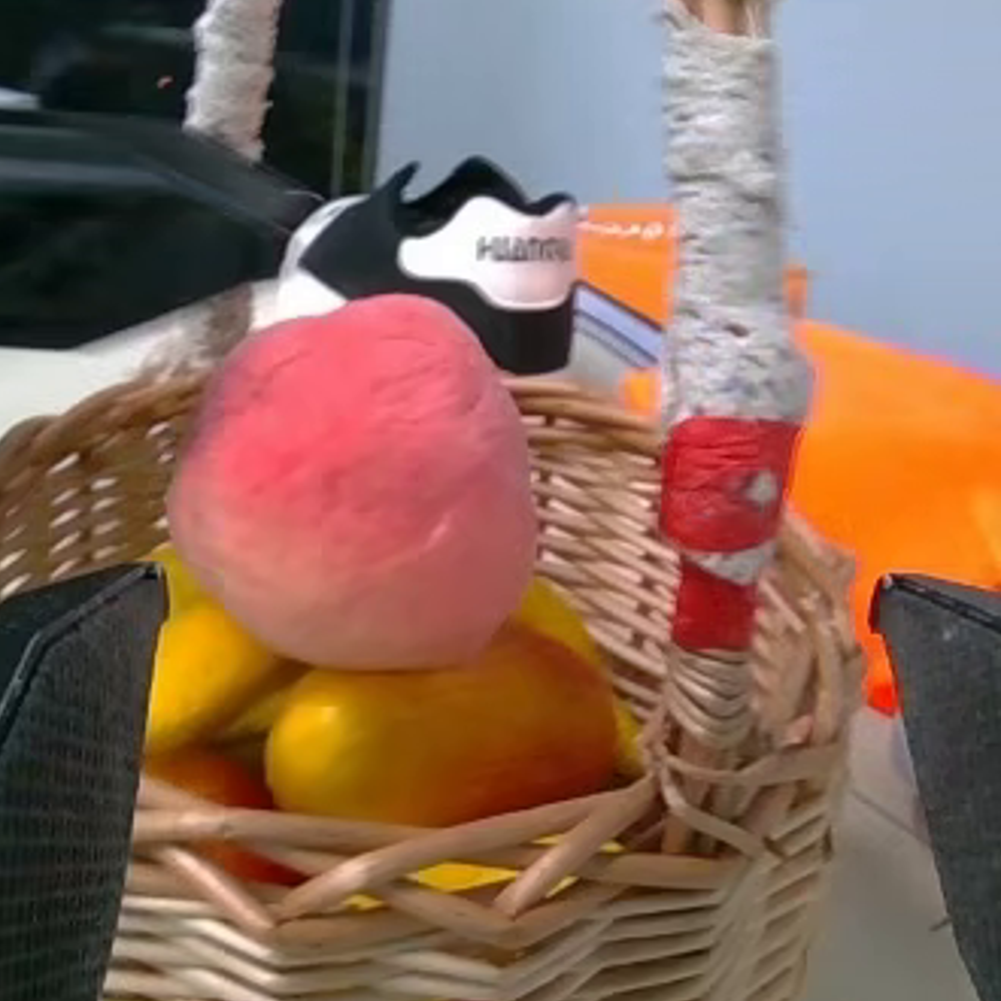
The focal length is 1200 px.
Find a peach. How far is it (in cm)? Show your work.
Location: (353, 486)
Endpoints: (353, 304), (353, 668)
Size in the image = 668 − 304 = 364 px
Actual size ≈ 6.6 cm
Distance = focal length × actual size / size in the image = 1200 × 6.6 / 364 = 21.8 cm
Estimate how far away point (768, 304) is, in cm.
15.0
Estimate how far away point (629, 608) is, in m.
0.32
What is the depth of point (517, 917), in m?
0.16
